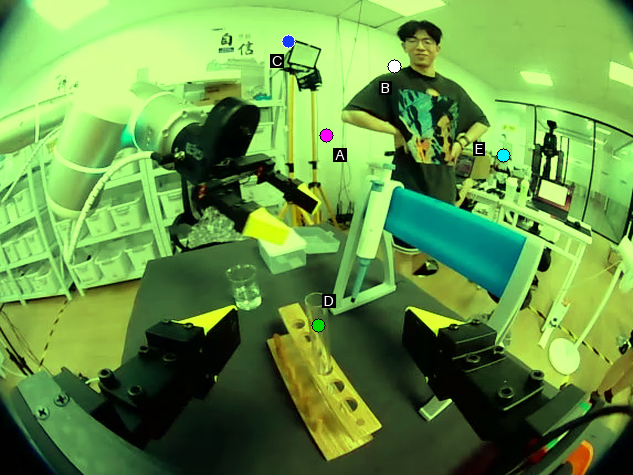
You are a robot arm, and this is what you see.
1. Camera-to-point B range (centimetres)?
about 242 cm
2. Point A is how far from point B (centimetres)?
about 151 cm
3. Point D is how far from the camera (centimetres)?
about 21 cm
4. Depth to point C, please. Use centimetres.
about 181 cm
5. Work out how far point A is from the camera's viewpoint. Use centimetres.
about 243 cm
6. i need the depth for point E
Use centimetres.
about 347 cm
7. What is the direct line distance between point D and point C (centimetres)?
about 270 cm
